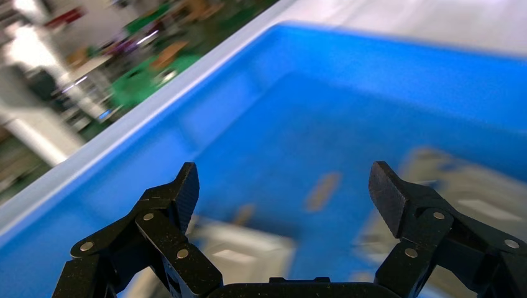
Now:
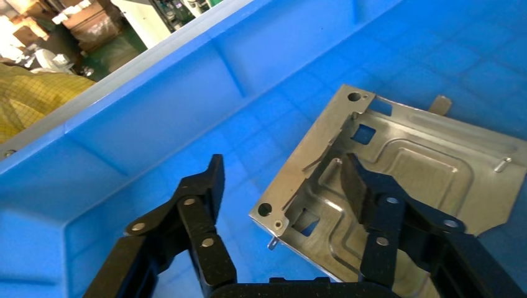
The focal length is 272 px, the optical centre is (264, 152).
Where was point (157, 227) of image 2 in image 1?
on the gripper
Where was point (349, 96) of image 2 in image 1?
moved
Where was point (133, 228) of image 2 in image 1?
on the gripper
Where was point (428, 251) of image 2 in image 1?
on the gripper
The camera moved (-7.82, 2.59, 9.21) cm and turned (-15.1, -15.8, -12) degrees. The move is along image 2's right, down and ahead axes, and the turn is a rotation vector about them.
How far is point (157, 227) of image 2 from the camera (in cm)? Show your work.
In image 1: it moves with the camera, so can't triangulate
Depth by eye ≈ 10.7 cm
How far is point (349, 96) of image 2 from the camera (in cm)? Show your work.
In image 1: it moved, so can't triangulate
Depth by eye ≈ 21.1 cm
